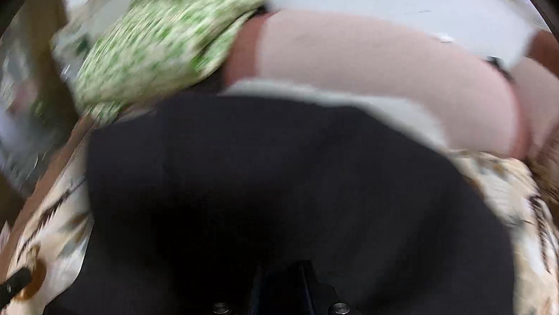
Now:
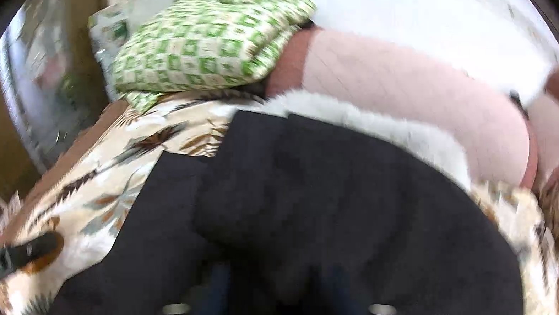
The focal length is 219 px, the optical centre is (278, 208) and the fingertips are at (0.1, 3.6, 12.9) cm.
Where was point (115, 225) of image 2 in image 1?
[86, 243]
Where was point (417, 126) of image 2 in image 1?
[385, 100]
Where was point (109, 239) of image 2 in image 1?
[81, 258]
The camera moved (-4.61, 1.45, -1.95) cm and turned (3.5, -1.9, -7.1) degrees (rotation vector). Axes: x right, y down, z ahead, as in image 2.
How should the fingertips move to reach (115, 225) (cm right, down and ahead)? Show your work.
In image 1: (86, 243)
Lens distortion: too large to triangulate
Estimated depth ≈ 24.1 cm
Right of the camera ≈ -22.6 cm
Down from the camera ≈ 2.3 cm
From the fingertips = (right, down, depth) - fingertips = (-22.6, 2.3, 24.1) - (0.1, 3.6, 12.9) = (-22.7, -1.3, 11.2) cm
If I closed now, would that point be between the fingertips? no
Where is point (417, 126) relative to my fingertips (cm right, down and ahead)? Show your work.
In image 1: (385, 100)
Lens distortion: too large to triangulate
Estimated depth ≈ 24.4 cm
Right of the camera ≈ 19.4 cm
Down from the camera ≈ -11.4 cm
From the fingertips = (right, down, depth) - fingertips = (19.4, -11.4, 24.4) - (0.1, 3.6, 12.9) = (19.3, -15.0, 11.5) cm
If I closed now, would that point be between the fingertips? no
